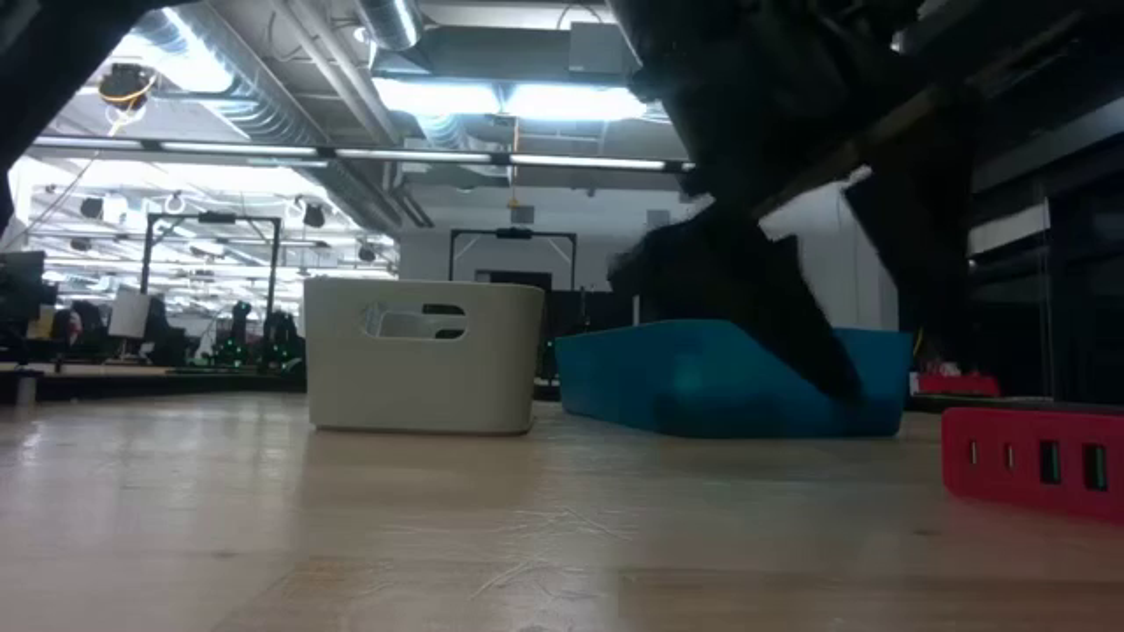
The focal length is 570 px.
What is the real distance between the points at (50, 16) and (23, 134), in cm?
8.4
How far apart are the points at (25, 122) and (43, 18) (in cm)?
7.3
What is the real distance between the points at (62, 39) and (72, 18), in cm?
1.5
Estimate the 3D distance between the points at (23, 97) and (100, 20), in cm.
6.8
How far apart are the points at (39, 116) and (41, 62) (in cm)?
3.9
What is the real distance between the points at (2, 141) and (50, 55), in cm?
6.9
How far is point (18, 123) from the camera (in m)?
0.354
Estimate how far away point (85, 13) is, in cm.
32.9
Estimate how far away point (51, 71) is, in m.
0.342
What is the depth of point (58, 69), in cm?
34.3
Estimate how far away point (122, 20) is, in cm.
34.3
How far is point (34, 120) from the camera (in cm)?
35.7
